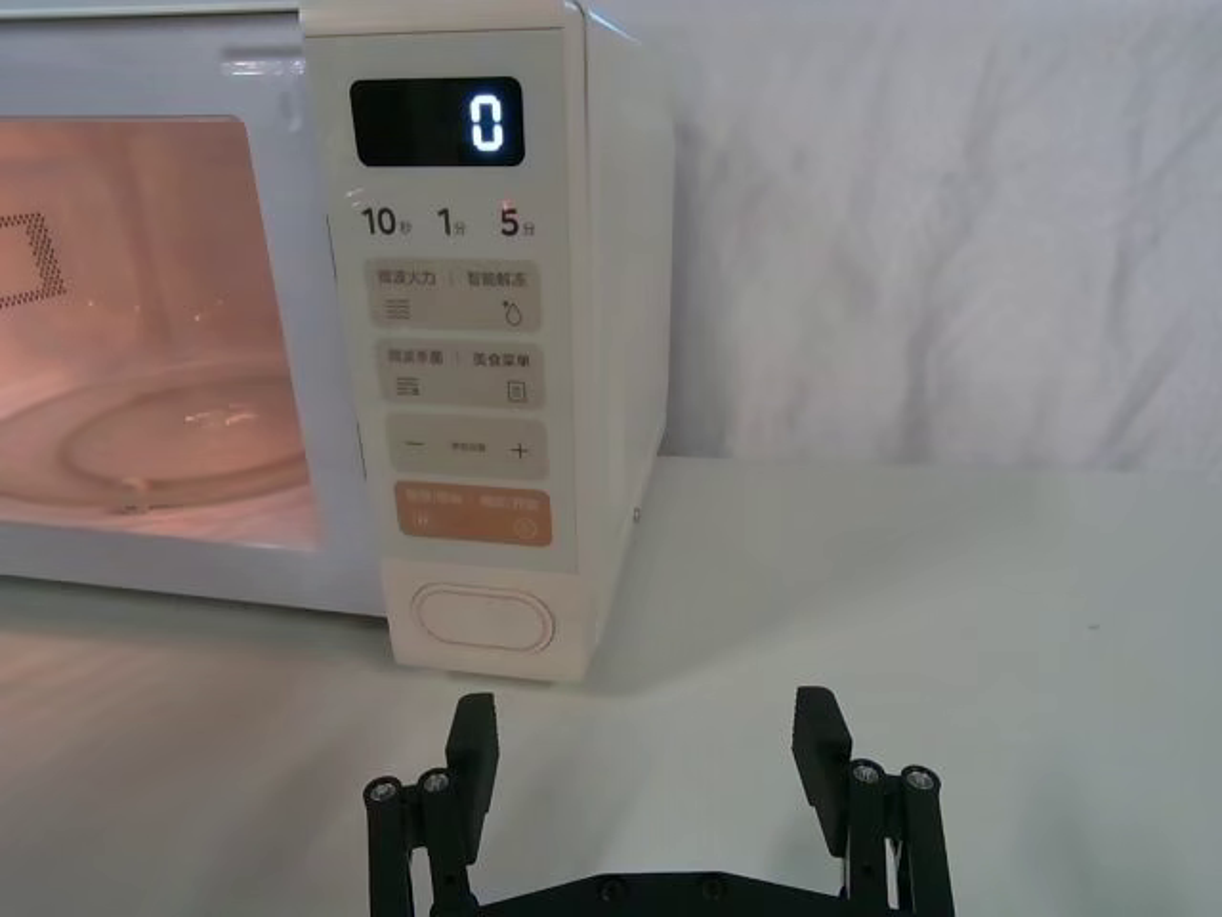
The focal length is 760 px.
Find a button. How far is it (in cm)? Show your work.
Position in the image: (485, 618)
Endpoints: (410, 609), (554, 625)
Apparent size = √((554 - 410)² + (625 - 609)²) = 145 px
True size ≈ 5.9 cm
Distance from the camera = focal length × true size / apparent size = 760 × 5.9 / 145 = 30.9 cm
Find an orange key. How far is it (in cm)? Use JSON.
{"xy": [472, 514], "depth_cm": 27.5}
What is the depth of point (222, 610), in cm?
36.5
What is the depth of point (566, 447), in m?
0.259
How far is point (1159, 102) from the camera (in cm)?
48.7
